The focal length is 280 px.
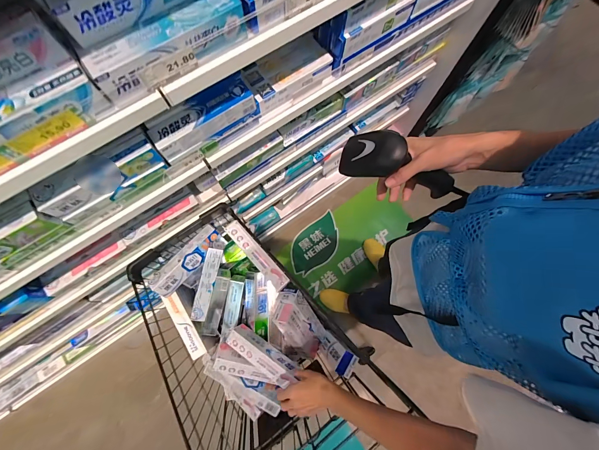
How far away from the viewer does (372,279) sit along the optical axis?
135.8cm

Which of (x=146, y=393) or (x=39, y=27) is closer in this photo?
(x=39, y=27)

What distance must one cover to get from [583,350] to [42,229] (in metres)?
0.755

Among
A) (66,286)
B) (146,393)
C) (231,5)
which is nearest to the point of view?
(231,5)

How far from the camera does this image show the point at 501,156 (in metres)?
0.382

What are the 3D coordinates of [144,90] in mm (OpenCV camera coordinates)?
(-235, -203, 418)

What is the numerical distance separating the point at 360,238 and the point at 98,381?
54.12 inches

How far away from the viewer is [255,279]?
807 mm

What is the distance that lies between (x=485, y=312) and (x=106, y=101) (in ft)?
1.905

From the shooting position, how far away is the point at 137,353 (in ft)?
4.146

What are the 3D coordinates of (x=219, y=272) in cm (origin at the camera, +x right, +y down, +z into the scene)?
(-22.9, 13.7, 78.8)

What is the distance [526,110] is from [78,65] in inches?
78.48

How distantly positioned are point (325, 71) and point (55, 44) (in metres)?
0.513

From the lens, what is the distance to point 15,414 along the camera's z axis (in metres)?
1.106

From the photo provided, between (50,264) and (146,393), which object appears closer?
(50,264)

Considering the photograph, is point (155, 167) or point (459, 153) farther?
point (155, 167)

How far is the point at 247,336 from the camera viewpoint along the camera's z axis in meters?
0.739

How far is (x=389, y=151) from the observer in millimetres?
381

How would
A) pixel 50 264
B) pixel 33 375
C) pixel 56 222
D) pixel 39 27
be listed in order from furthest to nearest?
1. pixel 33 375
2. pixel 50 264
3. pixel 56 222
4. pixel 39 27

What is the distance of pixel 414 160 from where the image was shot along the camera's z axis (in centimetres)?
37.6

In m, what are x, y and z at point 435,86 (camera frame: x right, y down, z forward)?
(0.530, -0.541, 1.076)

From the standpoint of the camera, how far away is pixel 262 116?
656 mm

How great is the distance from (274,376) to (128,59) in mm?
700
